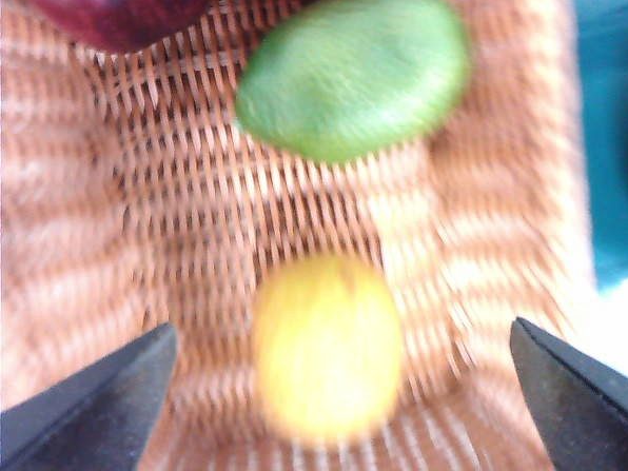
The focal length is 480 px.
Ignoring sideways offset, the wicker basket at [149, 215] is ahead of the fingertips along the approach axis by 3.2in.
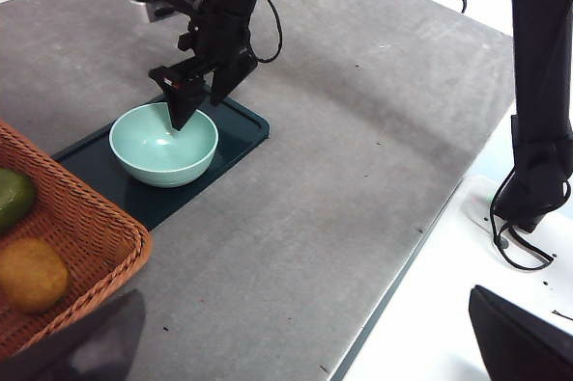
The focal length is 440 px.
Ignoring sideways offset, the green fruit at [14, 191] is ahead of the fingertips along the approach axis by 12.1in.
